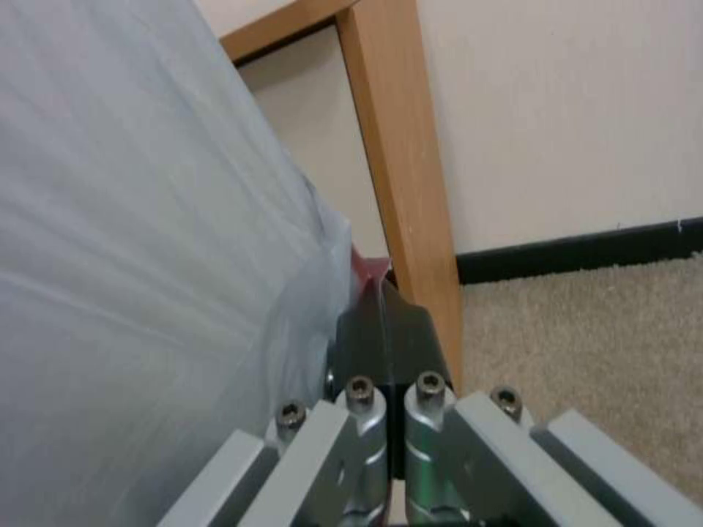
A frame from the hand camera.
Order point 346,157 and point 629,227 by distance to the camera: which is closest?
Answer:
Point 346,157
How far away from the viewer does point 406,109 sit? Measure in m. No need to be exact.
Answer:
0.36 metres
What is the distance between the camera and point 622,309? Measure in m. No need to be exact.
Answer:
0.59 metres
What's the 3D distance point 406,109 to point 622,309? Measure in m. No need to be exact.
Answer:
0.49 metres
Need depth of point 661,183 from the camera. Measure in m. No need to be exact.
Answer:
0.59 metres
